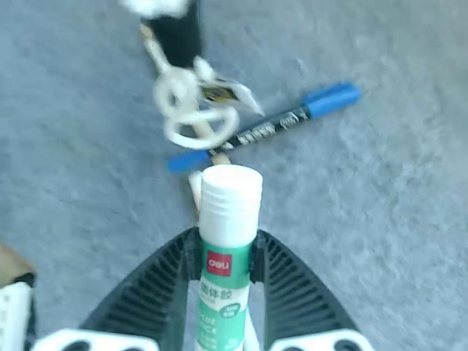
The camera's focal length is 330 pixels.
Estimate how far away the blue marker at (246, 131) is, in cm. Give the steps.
Real size ≈ 14.4 cm
Endpoints: (168, 163), (357, 87)
Apparent size = √((357 - 168)² + (163 - 87)²) = 204 px
Depth = focal length × real size / apparent size = 330 × 14.4 / 204 = 23.3 cm
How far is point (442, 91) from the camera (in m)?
0.239
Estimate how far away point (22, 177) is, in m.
0.239
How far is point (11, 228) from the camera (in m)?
0.235
